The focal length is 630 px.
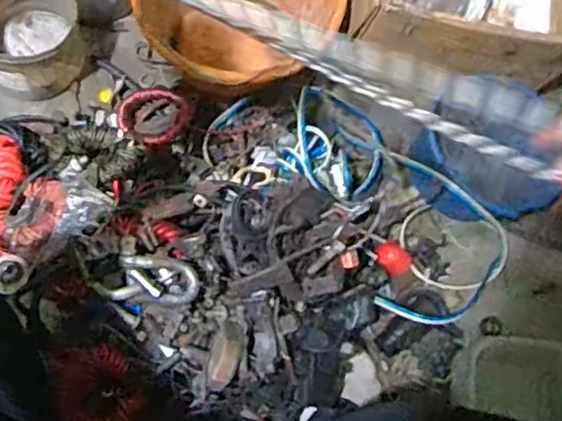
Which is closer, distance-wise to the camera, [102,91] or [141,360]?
[141,360]

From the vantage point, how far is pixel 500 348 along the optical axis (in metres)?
0.909

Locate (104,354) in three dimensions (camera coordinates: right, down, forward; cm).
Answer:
(-20.1, 16.2, 69.1)

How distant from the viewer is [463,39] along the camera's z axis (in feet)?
2.622

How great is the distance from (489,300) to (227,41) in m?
0.507

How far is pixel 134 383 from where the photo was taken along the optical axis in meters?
0.713

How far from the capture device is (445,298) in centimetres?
89.9

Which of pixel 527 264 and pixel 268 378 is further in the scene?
pixel 527 264

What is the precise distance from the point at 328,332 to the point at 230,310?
0.357ft

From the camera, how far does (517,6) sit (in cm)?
94.2

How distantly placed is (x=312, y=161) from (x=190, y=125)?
168 mm

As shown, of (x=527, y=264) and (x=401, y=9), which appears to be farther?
(x=527, y=264)

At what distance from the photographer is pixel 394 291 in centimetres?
88.6

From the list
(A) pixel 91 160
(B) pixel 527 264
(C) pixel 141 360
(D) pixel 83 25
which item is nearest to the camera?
(C) pixel 141 360

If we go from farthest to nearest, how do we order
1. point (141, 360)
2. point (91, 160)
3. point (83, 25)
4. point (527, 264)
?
1. point (527, 264)
2. point (83, 25)
3. point (91, 160)
4. point (141, 360)

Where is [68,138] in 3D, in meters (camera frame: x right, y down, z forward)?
(-0.268, -0.090, 0.754)

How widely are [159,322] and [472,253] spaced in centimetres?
45.8

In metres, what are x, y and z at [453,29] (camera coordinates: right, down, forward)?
(0.196, -0.216, 0.789)

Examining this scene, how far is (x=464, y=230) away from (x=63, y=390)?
0.579m

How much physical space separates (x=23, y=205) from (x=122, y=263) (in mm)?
152

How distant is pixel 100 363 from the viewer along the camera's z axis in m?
0.692

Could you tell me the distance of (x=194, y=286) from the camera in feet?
2.187

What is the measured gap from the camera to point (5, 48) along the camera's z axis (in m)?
0.856
